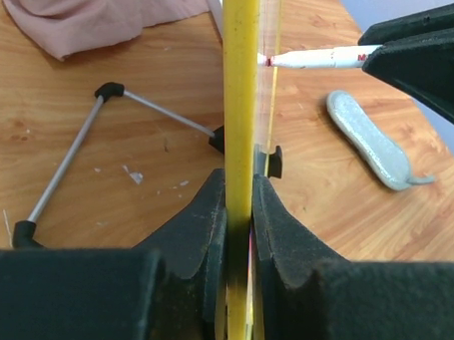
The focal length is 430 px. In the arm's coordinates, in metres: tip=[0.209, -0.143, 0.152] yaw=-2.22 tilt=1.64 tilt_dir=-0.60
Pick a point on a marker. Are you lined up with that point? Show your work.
Marker: pixel (340, 58)
Spot straight below the gripper: (84, 318)
Offset right in the picture ≈ 0.033 m
Offset up in the picture ≈ 0.067 m
Picture right, in the arm's axes = (cos(yaw), sin(yaw)) = (cos(-2.22), sin(-2.22)) = (-0.605, -0.797)
Picture up, in the arm's axes = (-sin(yaw), cos(yaw)) = (0.797, -0.605)
Move = offset right * picture right + offset up * picture up = 0.033 * (-0.605, -0.797) + 0.067 * (0.797, -0.605) = (0.033, -0.067) m
Target = tip + move = (0.209, -0.143) + (0.033, -0.067) = (0.242, -0.210) m
Length of the move = sqrt(0.033^2 + (-0.067)^2) = 0.075 m
Lined up (within 0.02 m)? 0.075 >= 0.02, so no
